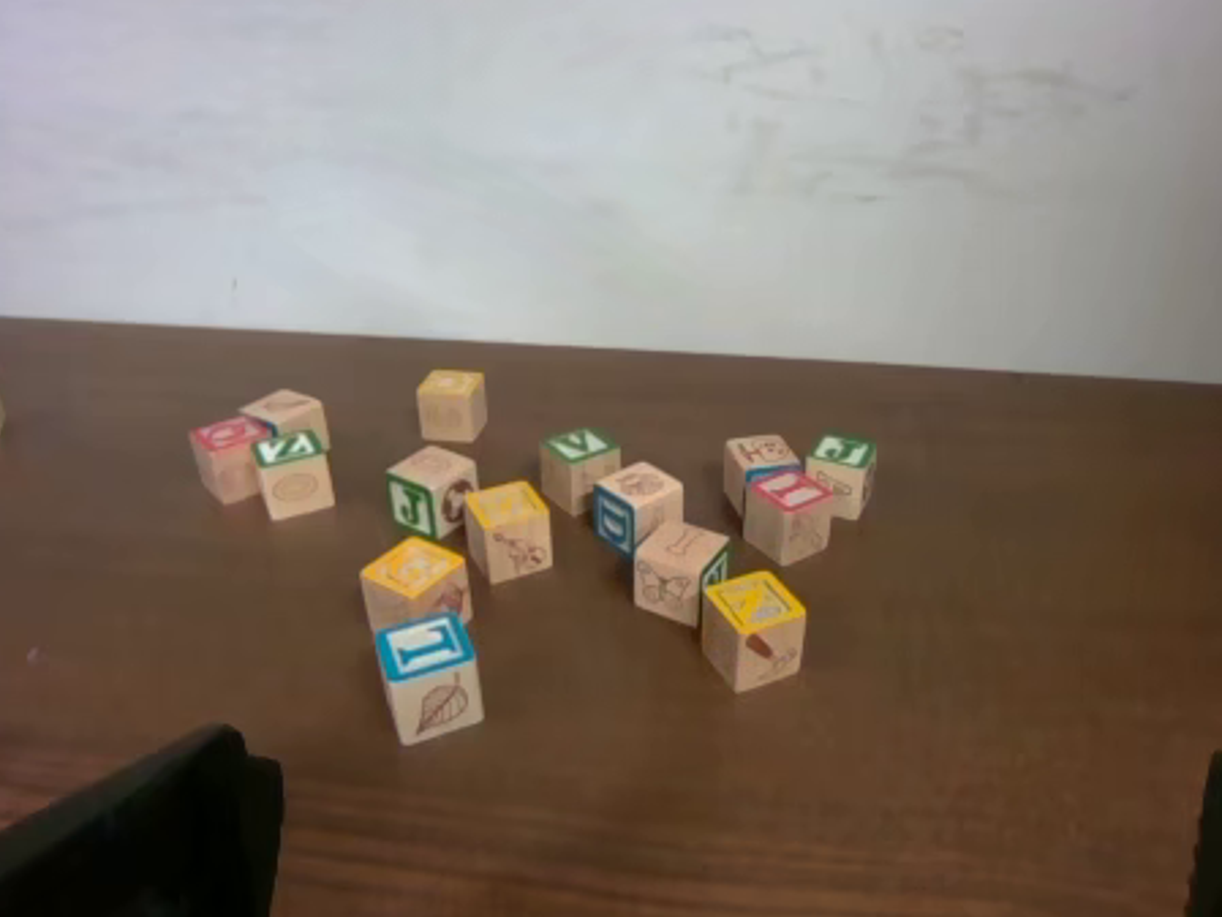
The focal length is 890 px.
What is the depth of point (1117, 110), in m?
0.533
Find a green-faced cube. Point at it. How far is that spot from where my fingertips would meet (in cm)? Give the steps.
Where the fingertips would meet: pixel (692, 781), depth ≈ 9.5 cm
Green-faced cube: pixel (845, 458), depth ≈ 43.8 cm
Ahead = object depth - fingertip depth = 43.8 - 9.5 = 34.3 cm
Right of the fingertips ≈ 7.5 cm
Down from the fingertips ≈ -3.4 cm
Distance = √(ahead² + right² + down²) = √(34.3² + 7.5² + (-3.4)²) = 35.3 cm
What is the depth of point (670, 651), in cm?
35.8
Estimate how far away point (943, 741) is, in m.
0.320
